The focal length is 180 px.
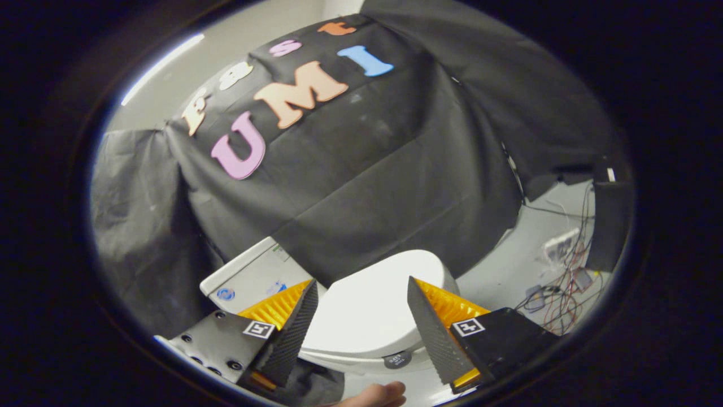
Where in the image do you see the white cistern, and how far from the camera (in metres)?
[251, 277], 0.424 metres

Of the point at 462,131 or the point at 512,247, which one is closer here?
the point at 512,247

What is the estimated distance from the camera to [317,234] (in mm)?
754

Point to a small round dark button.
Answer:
(397, 358)

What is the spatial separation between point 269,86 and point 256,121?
0.216 meters

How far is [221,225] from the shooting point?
2.315ft

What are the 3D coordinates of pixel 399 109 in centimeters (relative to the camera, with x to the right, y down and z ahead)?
(15.0, -51.6, 69.5)

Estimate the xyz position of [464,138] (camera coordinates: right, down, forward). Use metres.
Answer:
(0.454, -0.383, 0.701)

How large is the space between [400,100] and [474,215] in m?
0.684

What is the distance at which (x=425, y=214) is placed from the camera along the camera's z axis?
0.767m

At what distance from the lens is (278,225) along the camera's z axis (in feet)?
2.449

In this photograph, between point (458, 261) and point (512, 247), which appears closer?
point (512, 247)

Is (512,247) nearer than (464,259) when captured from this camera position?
Yes

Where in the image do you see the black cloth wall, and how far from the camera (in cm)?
(366,186), 75.2 cm

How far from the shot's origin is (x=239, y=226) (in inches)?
28.46

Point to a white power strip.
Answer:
(559, 243)

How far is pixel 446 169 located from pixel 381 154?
29.7 cm

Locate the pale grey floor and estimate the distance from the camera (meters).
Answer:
[497,271], 0.556 meters

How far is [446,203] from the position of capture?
0.756 metres

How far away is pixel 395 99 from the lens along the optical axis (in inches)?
26.66

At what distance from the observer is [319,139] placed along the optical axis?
70.1 centimetres

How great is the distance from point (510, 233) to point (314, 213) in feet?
3.005

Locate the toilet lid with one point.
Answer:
[370,305]
